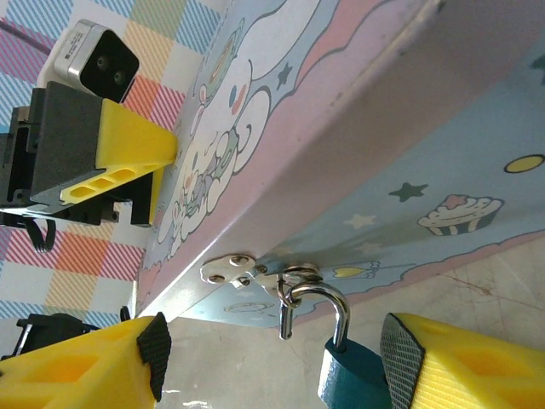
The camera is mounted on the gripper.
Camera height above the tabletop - 10 centimetres
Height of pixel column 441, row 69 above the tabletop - 7 centimetres
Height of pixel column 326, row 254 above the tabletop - 4 centimetres
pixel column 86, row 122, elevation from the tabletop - 11 centimetres
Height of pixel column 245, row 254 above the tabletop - 6 centimetres
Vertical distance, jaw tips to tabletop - 5 centimetres
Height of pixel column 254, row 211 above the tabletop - 7 centimetres
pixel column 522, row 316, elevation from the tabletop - 0 centimetres
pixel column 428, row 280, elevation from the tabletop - 0 centimetres
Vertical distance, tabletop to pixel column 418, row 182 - 5 centimetres
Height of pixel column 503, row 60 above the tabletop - 6 centimetres
